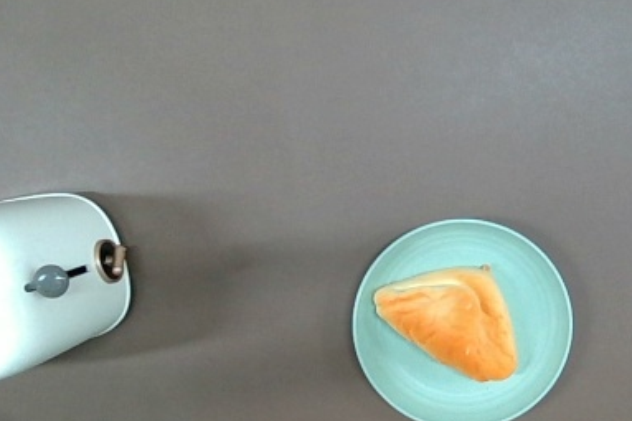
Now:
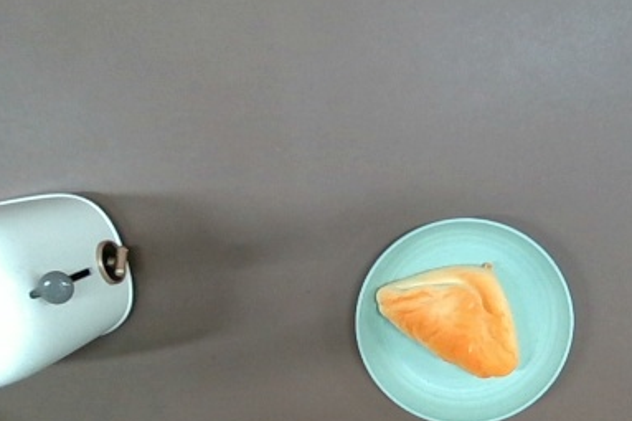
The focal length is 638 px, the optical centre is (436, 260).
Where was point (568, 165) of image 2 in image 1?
[567, 167]
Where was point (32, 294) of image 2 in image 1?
[27, 288]
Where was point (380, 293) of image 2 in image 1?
[377, 294]
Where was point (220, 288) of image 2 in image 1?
[217, 289]
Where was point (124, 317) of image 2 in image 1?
[121, 317]
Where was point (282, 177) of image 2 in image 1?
[281, 178]
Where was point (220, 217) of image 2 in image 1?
[218, 217]
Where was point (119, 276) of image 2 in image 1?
[117, 275]
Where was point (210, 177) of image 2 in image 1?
[209, 178]
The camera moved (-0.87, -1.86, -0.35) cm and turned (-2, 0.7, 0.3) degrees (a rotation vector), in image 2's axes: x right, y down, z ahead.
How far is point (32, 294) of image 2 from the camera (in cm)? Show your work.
Match in image 1: (27, 288)
Lens distortion: small
Corrected for the turn = (27, 288) rotated by (2, -0.7, -0.3) degrees = (16, 268)
Shift in y = 268 - 294 = -26 px
Pixels from centre = 268 - 260 = 8 px
Depth = (focal length × move down - pixels from centre × move ahead) / shift = (638 × (-1.86) - 8 × (-0.35)) / (-26) = (-1186.68 - (-2.8)) / (-26) = -1183.88 / (-26) = 45.5 cm
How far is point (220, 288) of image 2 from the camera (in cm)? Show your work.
Match in image 1: (217, 289)
Lens distortion: small
Corrected for the turn = (217, 289) rotated by (2, -0.7, -0.3) degrees = (209, 268)
Shift in y = 268 - 288 = -20 px
Pixels from centre = 268 - 260 = 8 px
Depth = (focal length × move down - pixels from centre × move ahead) / shift = (638 × (-1.86) - 8 × (-0.35)) / (-20) = (-1186.68 - (-2.8)) / (-20) = -1183.88 / (-20) = 59.2 cm
